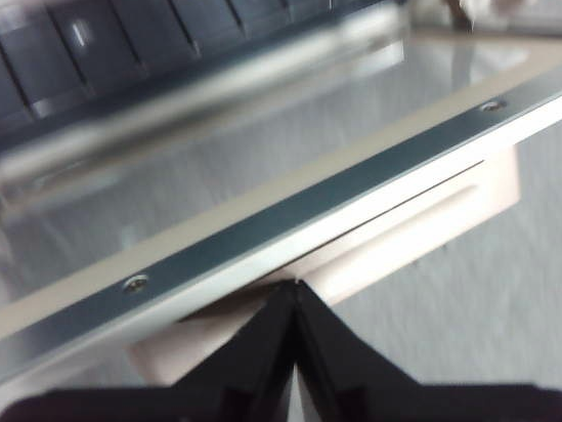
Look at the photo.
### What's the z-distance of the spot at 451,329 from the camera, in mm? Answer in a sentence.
From where the picture was taken, the spot at 451,329 is about 316 mm away.

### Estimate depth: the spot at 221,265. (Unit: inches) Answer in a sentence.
The spot at 221,265 appears at a camera distance of 4.5 in.

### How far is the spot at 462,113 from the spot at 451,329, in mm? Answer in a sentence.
A string stretched from the spot at 462,113 to the spot at 451,329 would measure 221 mm.

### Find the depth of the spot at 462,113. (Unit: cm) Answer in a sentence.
From the viewpoint of this photo, the spot at 462,113 is 13.5 cm away.

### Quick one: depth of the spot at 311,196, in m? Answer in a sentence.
From the lens, the spot at 311,196 is about 0.127 m away.

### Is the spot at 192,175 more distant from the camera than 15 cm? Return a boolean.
true

